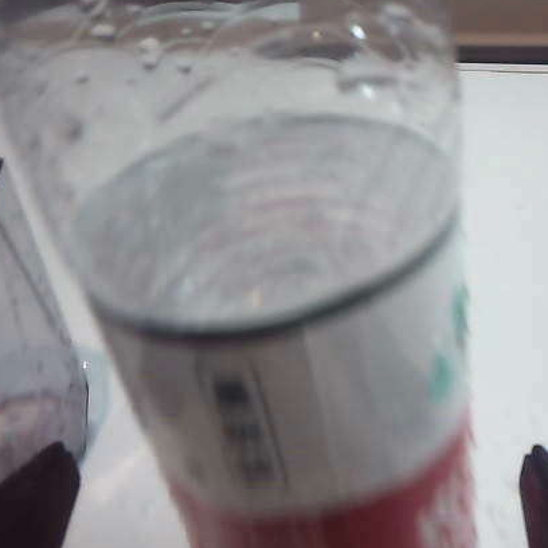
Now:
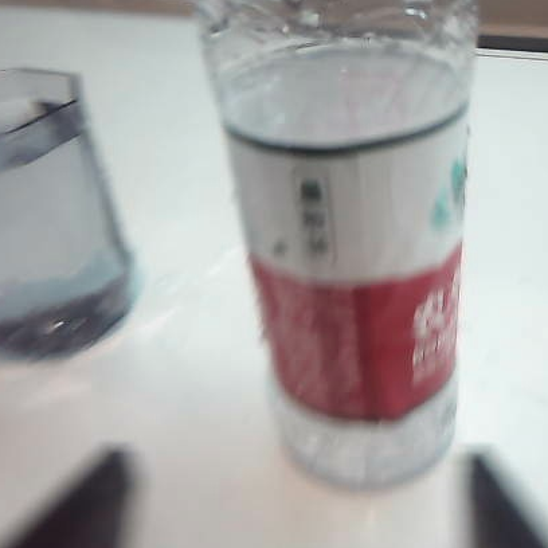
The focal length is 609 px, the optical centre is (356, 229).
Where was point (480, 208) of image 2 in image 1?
[533, 280]
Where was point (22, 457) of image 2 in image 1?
out of view
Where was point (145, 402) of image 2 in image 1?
out of view
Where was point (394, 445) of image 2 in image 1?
out of view
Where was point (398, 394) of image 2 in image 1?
out of view
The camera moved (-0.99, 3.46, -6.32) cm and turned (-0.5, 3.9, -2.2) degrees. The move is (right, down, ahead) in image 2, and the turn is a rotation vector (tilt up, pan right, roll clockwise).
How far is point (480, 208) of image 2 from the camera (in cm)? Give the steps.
Same point in image 1: (533, 280)
Lens distortion: small
Without the rotation = (533, 280) rotated by (0.5, -3.9, 2.2) degrees = (487, 280)
Parallax in y = 280 - 208 = 72 px
Pixels from centre = 280 - 229 = 51 px
Depth = (focal length * move down - pixels from centre * move ahead) / parallax = (609 * 3.46 - 51 * (-6.32)) / 72 = (2107.14 - (-322.32)) / 72 = 2429.46 / 72 = 33.7 cm
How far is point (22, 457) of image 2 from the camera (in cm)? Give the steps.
Same point in image 1: out of view, so can't triangulate
Estimated depth ≈ 21.6 cm
